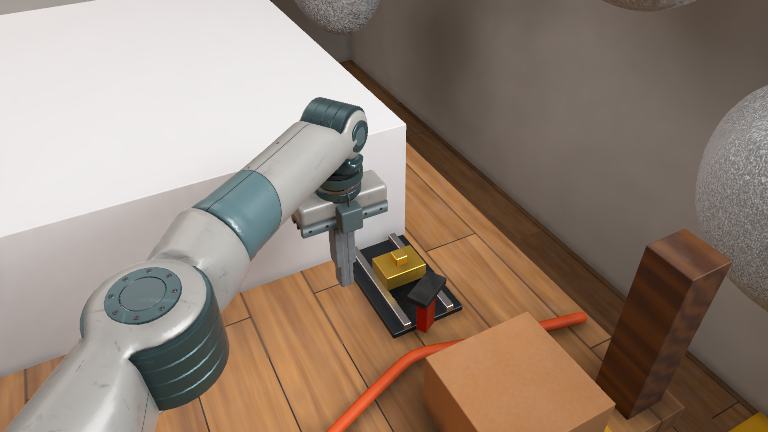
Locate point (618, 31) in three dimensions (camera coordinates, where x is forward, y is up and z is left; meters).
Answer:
(1.698, 0.555, -0.706)

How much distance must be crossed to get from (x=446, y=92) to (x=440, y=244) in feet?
5.559

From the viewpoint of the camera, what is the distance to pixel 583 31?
1.821 metres

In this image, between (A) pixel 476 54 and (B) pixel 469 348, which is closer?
(B) pixel 469 348

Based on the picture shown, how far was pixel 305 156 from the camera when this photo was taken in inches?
24.46

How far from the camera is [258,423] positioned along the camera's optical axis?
84.1 centimetres

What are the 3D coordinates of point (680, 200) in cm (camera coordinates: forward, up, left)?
(168.2, 4.6, -88.4)

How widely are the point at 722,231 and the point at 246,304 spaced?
0.924 m

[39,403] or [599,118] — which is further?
[599,118]

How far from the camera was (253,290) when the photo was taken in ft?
3.451

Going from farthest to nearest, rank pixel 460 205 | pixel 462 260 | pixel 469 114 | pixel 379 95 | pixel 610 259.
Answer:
pixel 379 95 > pixel 469 114 > pixel 610 259 > pixel 460 205 > pixel 462 260

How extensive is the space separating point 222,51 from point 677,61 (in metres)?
1.206

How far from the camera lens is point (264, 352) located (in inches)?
37.07

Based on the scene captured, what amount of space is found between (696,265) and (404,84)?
253.3 cm

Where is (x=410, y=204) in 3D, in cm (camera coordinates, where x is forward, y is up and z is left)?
(124.8, 2.5, -5.9)

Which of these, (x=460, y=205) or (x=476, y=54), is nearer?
(x=460, y=205)

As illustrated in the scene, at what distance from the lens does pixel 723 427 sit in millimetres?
1623

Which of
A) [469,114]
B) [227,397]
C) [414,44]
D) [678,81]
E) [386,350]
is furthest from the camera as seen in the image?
[414,44]

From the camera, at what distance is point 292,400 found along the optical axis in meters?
0.871

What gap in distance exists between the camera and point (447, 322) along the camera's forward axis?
3.237 ft

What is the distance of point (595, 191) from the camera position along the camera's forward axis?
1993 millimetres

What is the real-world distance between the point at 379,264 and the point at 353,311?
96 millimetres

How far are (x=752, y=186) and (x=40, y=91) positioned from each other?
137.0 cm
